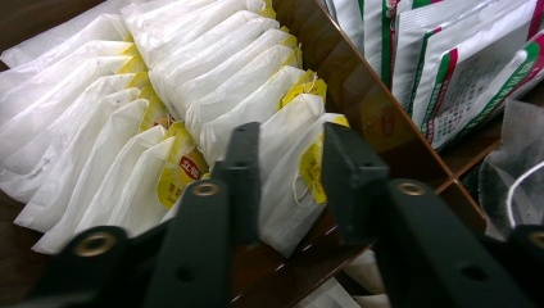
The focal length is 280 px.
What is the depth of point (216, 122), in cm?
10.0
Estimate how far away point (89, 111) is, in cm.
9.6
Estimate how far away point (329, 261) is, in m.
0.09
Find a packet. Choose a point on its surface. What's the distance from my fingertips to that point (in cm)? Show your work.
Where the fingertips would meet: at (284, 142), depth: about 10.8 cm
Packet: at (119, 128), depth: about 9.8 cm
Forward = object depth - fingertip depth = 9.8 - 10.8 = -1.0 cm
Right of the fingertips: about -5.8 cm
Down from the fingertips: about -0.4 cm
Distance = sqrt(forward^2 + right^2 + down^2) = sqrt((-1.0)^2 + (-5.8)^2 + (-0.4)^2) = 5.9 cm
